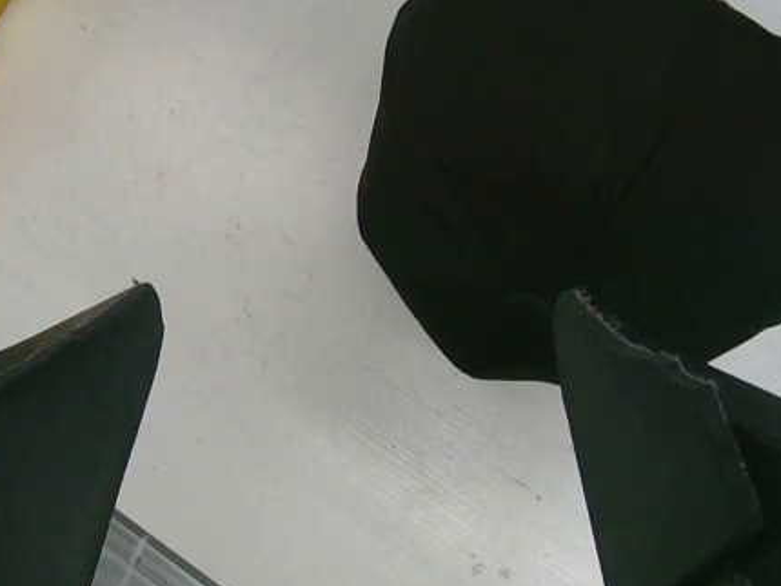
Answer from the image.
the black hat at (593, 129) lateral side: right
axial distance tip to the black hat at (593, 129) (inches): 2.3
